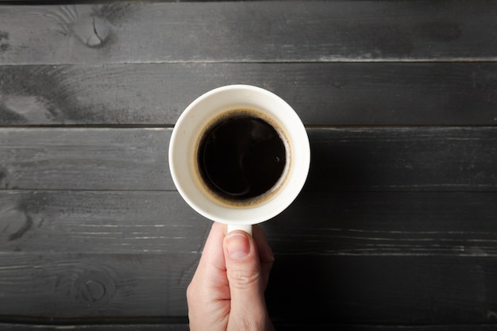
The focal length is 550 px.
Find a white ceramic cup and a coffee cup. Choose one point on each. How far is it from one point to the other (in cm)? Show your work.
White ceramic cup: pixel (201, 125), depth ≈ 33.7 cm
Coffee cup: pixel (239, 155), depth ≈ 36.1 cm
Offset across the image ≈ 2.9 cm
Depth offset = 36.1 - 33.7 = 2.4 cm
Total distance = √(offset across the image² + depth offset²) = √(2.9² + 2.4²) = 3.8 cm
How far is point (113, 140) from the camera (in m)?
0.382
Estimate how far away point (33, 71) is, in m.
0.384
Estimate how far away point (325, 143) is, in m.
0.375
